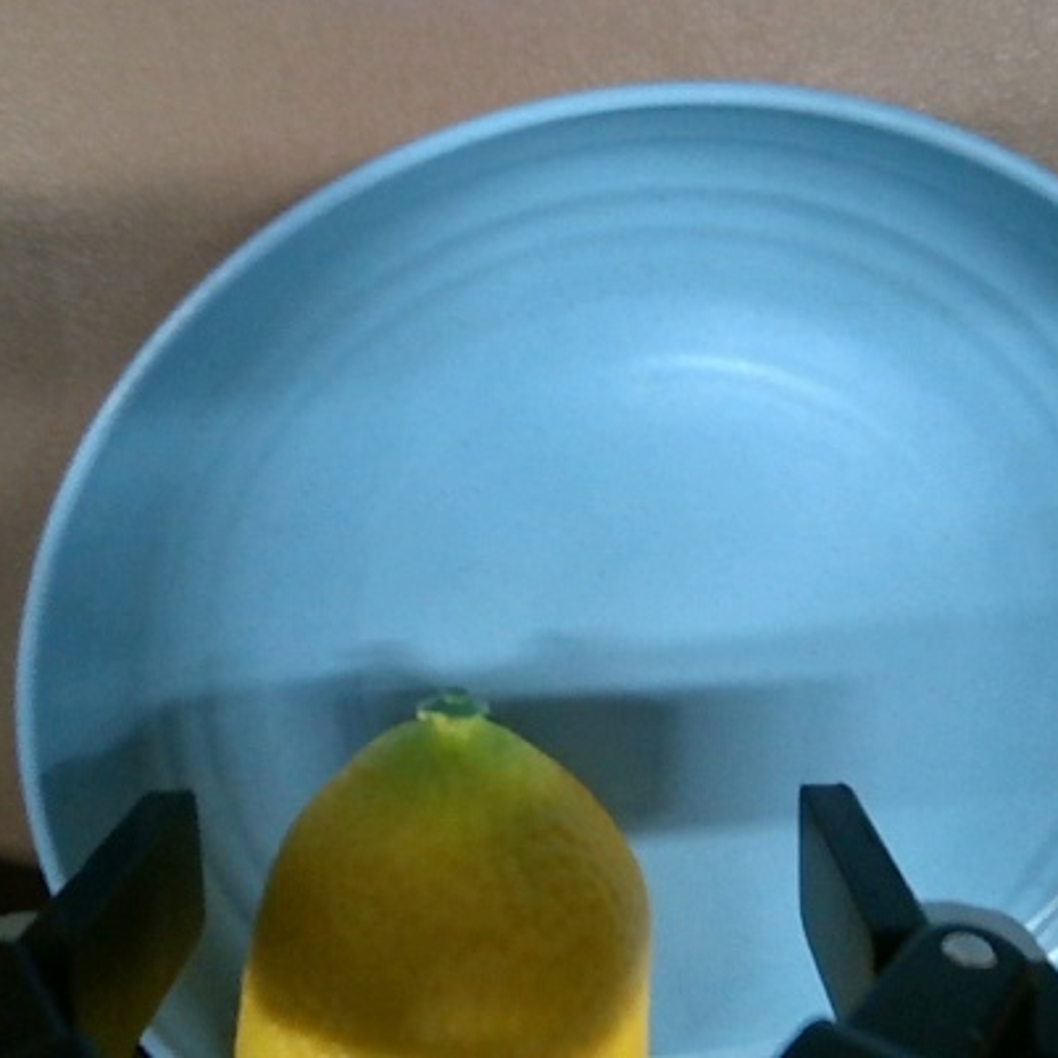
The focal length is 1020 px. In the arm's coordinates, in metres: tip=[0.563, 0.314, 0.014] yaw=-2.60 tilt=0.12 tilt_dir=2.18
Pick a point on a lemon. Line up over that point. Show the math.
Lemon: at (451, 901)
Where the gripper would land: (502, 801)
Error right in the image ≈ -0.005 m
Error up in the image ≈ 0.010 m (measured in the arm's xy plane; from this camera angle, the point appears below the landing spot)
Image right, in the arm's axes = (cos(yaw), sin(yaw)) = (cos(-2.60), sin(-2.60)) = (-0.857, -0.516)
Image up, in the arm's axes = (-sin(yaw), cos(yaw)) = (0.516, -0.857)
Move = error right × image right + error up × image up = -0.005 × (-0.857, -0.516) + 0.010 × (0.516, -0.857) = (0.009, -0.006) m
New position = tip + move = (0.563, 0.314) + (0.009, -0.006) = (0.572, 0.308) m
Distance to move = √(0.009² + (-0.006)²) = 0.011 m
Lined up to begin with (within 0.02 m)? 0.011 < 0.02, so yes
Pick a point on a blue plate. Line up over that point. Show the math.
Blue plate: at (775, 375)
Where the gripper would land: (502, 801)
Error right in the image ≈ 0.044 m
Error up in the image ≈ 0.067 m
Image right, in the arm's axes = (cos(yaw), sin(yaw)) = (cos(-2.60), sin(-2.60)) = (-0.857, -0.516)
Image up, in the arm's axes = (-sin(yaw), cos(yaw)) = (0.516, -0.857)
Move = error right × image right + error up × image up = 0.044 × (-0.857, -0.516) + 0.067 × (0.516, -0.857) = (-0.003, -0.080) m
New position = tip + move = (0.563, 0.314) + (-0.003, -0.080) = (0.560, 0.234) m
Distance to move = √((-0.003)² + (-0.080)²) = 0.080 m
Lined up to begin with (within 0.02 m)? 0.080 ≥ 0.02, so no
